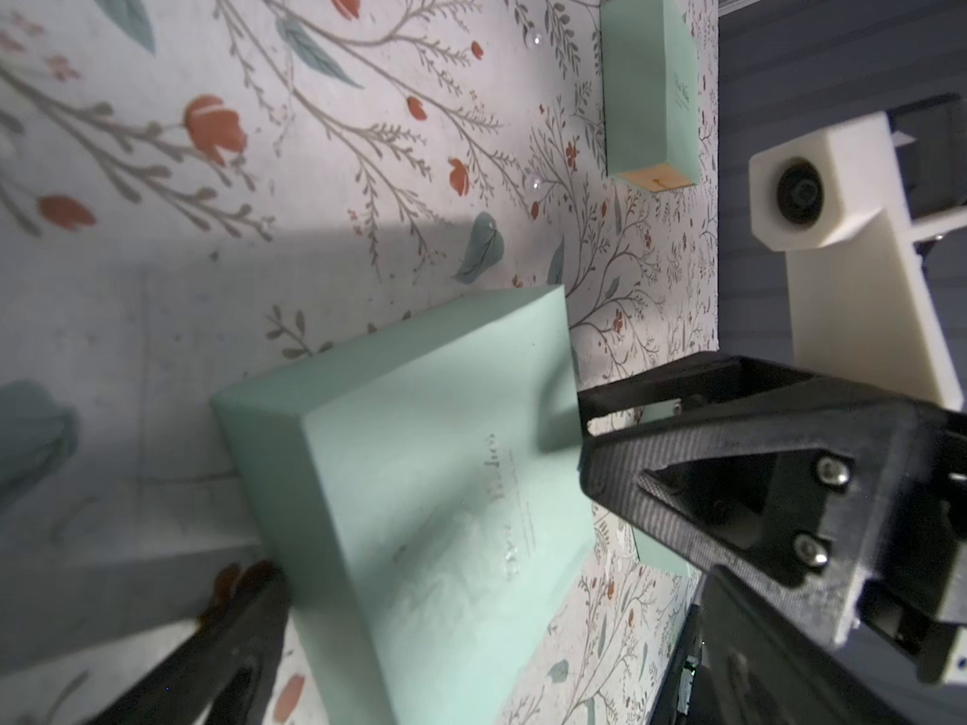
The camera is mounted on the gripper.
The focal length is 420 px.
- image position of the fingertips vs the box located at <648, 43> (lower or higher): lower
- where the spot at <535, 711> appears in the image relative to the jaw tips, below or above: below
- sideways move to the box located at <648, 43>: right: 8.8 cm
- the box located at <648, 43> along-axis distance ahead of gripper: 22.0 cm
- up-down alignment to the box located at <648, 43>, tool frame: up: 12.7 cm
